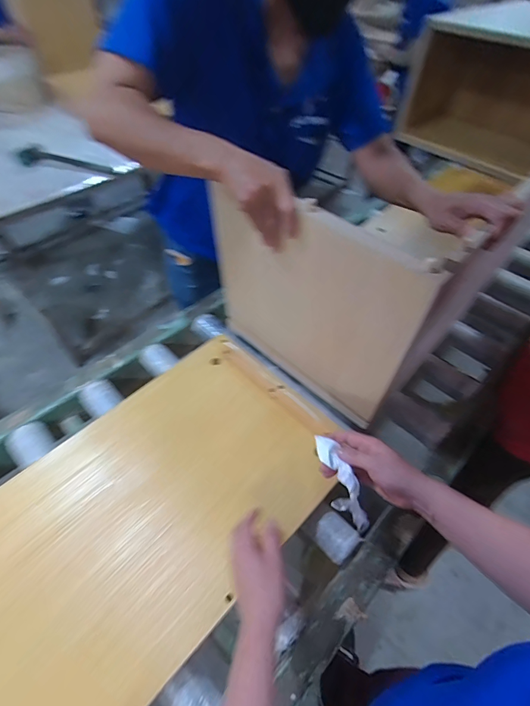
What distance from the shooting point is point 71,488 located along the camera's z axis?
1.930 feet

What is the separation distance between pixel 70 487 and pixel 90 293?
5.153 feet

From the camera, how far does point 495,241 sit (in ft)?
1.500

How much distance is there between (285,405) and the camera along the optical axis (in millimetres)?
687

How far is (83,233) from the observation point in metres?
2.328

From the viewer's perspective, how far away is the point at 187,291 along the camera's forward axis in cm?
101.4

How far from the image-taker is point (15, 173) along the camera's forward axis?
111.6cm

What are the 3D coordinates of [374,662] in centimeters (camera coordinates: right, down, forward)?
(31.3, 88.2, 100.0)

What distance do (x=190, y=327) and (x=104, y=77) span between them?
51.2 cm

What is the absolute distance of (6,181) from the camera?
110.0 centimetres

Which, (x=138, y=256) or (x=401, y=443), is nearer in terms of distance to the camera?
(x=401, y=443)

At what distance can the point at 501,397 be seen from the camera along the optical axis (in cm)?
71.5

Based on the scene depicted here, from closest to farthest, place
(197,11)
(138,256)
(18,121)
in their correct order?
1. (197,11)
2. (18,121)
3. (138,256)

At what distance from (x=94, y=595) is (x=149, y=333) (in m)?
0.527

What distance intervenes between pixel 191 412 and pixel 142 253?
1614 mm

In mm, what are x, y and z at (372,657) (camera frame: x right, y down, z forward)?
(309, 876, 1009)

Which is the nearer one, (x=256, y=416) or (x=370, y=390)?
(x=370, y=390)

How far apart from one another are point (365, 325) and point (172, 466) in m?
0.428

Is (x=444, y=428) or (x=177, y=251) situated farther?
(x=177, y=251)

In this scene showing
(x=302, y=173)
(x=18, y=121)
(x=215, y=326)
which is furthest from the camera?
(x=18, y=121)

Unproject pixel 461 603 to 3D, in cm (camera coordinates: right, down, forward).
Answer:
(61.1, 77.9, 108.9)

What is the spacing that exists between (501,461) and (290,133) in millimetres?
790

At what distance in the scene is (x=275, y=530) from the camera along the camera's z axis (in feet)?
1.563
